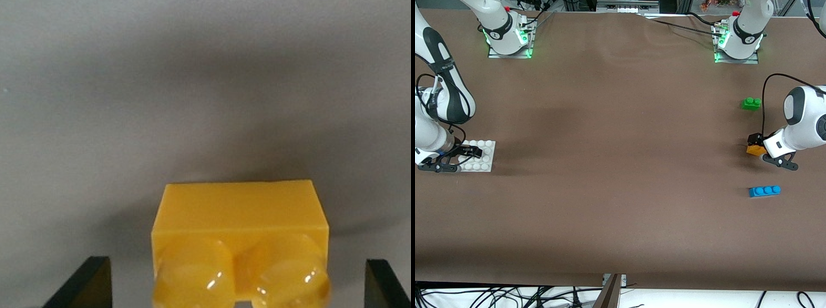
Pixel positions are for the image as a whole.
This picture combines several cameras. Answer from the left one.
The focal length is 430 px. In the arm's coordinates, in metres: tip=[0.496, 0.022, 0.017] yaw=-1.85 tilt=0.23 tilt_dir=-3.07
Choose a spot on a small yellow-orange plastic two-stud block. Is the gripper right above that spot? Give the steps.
Small yellow-orange plastic two-stud block: pixel (240, 253)
Spot straight below the gripper: (240, 267)
Error right in the picture ≈ 0.000 m
Error up in the picture ≈ 0.014 m
Picture right, in the arm's axes = (cos(yaw), sin(yaw)) = (cos(-1.85), sin(-1.85)) = (-0.276, -0.961)
Picture up, in the arm's axes = (-sin(yaw), cos(yaw)) = (0.961, -0.276)
Move = error right * picture right + error up * picture up = 0.000 * (-0.276, -0.961) + 0.014 * (0.961, -0.276) = (0.013, -0.004) m
New position = tip + move = (0.496, 0.022) + (0.013, -0.004) = (0.509, 0.018) m
Distance to move = sqrt(0.013^2 + (-0.004)^2) = 0.014 m
Lined up (within 0.02 m)? 0.014 < 0.02, so yes
